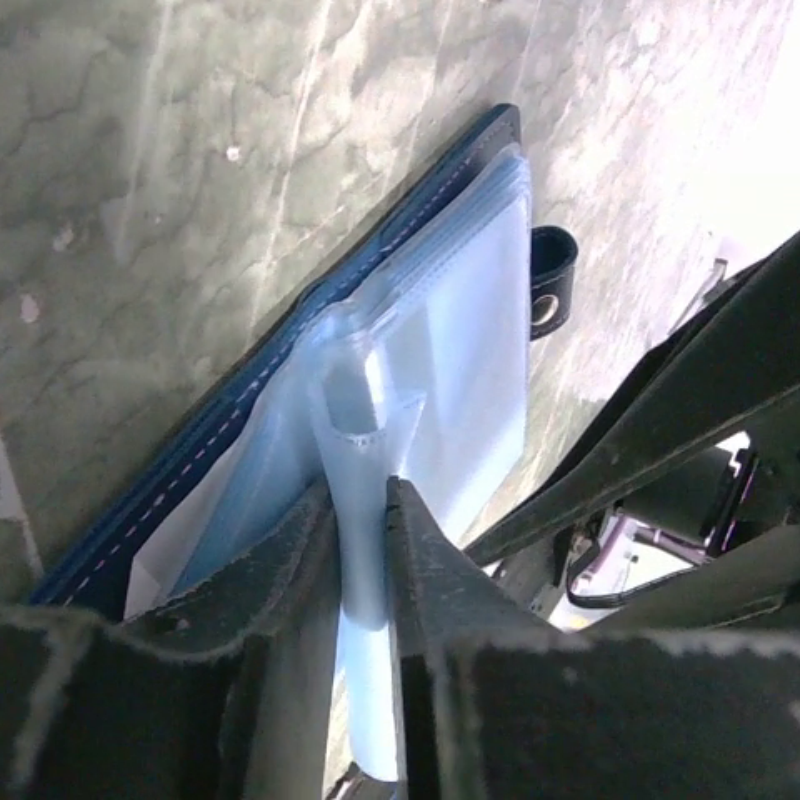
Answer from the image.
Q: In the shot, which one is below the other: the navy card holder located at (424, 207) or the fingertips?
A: the fingertips
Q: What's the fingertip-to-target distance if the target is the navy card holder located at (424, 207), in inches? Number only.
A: 2.3
